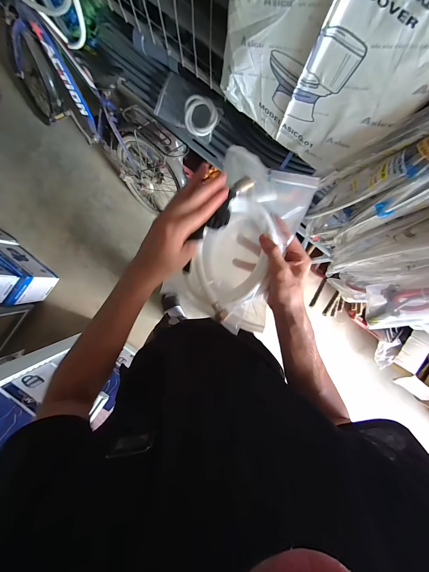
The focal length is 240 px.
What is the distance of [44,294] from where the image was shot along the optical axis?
1431 mm

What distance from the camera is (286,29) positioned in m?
0.364

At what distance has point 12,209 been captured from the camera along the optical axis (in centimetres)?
157.0

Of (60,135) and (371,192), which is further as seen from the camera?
(60,135)

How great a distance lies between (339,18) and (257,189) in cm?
22.9

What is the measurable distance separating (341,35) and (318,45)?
0.033 metres

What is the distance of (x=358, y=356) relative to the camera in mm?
1549

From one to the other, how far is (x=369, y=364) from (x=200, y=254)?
1.640 meters

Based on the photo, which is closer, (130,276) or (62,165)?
(130,276)

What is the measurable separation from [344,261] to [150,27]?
33.03 inches

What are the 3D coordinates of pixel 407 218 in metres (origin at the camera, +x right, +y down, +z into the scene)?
(0.439, -0.153, 0.535)

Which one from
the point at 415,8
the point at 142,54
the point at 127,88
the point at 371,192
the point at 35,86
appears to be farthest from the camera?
the point at 35,86

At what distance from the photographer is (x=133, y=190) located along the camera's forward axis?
1.436m

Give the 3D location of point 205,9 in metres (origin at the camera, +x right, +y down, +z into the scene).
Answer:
(-0.019, -0.579, 0.493)

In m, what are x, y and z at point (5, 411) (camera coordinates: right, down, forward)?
(-0.687, 0.413, 0.776)

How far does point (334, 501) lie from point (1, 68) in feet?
8.120

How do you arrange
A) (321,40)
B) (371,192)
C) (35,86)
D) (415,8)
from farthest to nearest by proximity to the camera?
(35,86)
(371,192)
(321,40)
(415,8)

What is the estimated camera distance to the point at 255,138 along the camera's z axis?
0.874 m

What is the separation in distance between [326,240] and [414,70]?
0.556m

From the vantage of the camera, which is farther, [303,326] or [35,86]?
[35,86]

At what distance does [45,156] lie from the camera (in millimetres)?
1514

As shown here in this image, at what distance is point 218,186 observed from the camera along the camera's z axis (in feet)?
1.052

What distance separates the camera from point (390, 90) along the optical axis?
1.120 ft
